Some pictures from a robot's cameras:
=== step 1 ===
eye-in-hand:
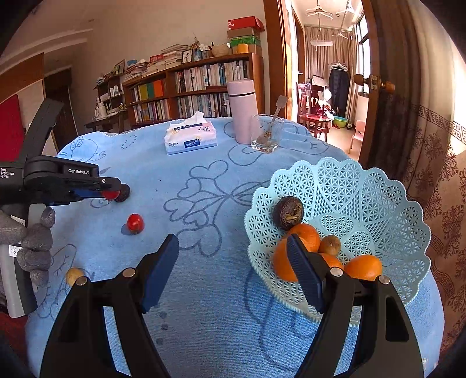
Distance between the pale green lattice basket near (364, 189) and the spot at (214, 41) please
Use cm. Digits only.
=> 149.6
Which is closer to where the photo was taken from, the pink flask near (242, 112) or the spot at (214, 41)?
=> pink flask near (242, 112)
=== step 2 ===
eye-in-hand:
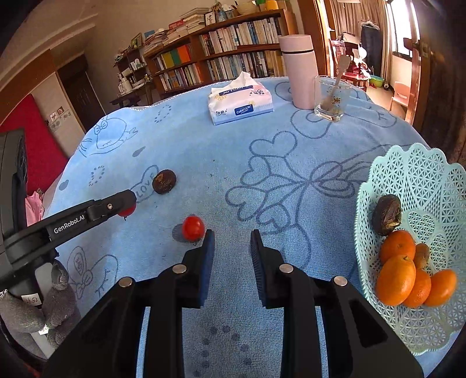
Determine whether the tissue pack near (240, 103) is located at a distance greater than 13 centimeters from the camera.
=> yes
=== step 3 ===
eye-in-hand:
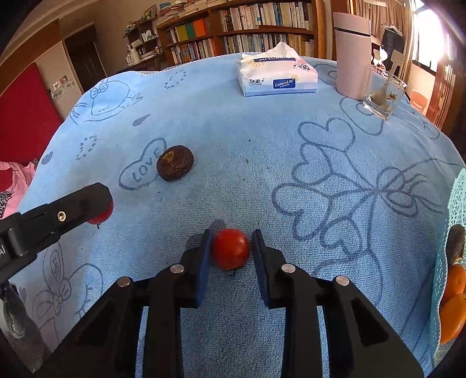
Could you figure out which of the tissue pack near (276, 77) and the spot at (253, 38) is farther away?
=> spot at (253, 38)
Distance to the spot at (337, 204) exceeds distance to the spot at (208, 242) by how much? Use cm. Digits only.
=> 2.2
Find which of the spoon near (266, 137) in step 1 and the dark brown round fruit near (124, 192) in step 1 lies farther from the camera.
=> spoon
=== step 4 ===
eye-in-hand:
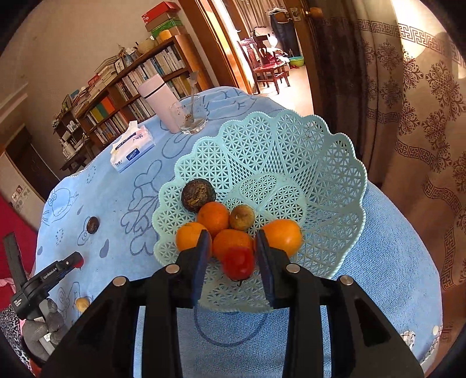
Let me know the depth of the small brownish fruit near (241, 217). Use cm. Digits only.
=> 17.3
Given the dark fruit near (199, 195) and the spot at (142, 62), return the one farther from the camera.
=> spot at (142, 62)
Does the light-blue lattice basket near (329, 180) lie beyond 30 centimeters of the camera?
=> no
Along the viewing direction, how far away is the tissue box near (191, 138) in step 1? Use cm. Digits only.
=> 40.2
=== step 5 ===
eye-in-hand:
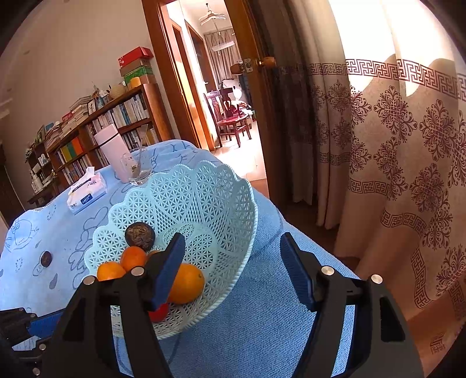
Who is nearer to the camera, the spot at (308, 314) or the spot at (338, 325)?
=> spot at (338, 325)
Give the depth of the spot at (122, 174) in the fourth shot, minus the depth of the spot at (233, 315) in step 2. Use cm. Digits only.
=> 26.4
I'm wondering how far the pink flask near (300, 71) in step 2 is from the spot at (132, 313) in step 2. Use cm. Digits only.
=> 38.0
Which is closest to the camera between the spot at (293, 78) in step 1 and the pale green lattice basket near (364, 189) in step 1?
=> pale green lattice basket near (364, 189) in step 1
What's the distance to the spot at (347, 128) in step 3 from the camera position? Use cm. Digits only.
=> 17.7
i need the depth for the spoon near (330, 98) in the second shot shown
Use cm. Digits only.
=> 25.7
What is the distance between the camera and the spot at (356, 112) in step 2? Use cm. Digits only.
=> 27.5
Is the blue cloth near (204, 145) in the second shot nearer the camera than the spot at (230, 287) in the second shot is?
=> no
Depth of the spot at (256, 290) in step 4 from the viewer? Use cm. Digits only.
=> 11.2
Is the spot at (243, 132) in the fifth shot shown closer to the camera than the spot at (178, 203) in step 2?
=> no
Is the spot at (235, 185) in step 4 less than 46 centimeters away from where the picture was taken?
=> yes
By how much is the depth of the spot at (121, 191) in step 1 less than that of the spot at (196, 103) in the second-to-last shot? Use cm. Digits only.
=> 8.0
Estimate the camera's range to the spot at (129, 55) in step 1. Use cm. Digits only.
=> 152.5
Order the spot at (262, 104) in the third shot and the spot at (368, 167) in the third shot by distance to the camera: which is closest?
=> spot at (368, 167) in the third shot
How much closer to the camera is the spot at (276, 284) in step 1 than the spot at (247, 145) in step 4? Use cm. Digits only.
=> 10.5
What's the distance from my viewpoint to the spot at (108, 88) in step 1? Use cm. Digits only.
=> 183.2
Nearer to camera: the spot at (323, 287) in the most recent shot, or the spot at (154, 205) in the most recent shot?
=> spot at (323, 287) in the most recent shot
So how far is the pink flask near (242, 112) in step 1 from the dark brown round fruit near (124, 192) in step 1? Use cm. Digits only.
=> 30.2
